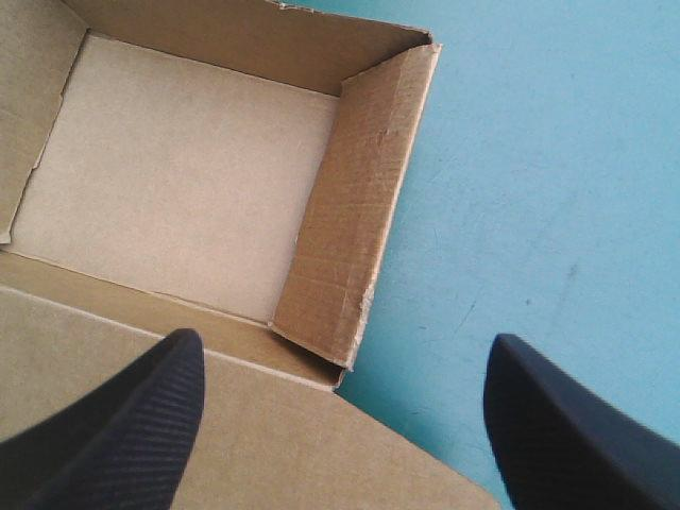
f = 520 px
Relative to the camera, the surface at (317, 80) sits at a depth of 37 centimeters.
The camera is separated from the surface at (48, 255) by 37 centimeters.
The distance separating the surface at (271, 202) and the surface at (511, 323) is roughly 19 centimeters.
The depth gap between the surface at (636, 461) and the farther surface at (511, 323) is 29 centimeters.
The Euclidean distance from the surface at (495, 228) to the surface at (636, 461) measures 31 centimeters.
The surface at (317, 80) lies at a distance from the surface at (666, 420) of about 33 centimeters.
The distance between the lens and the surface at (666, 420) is 34 centimeters.
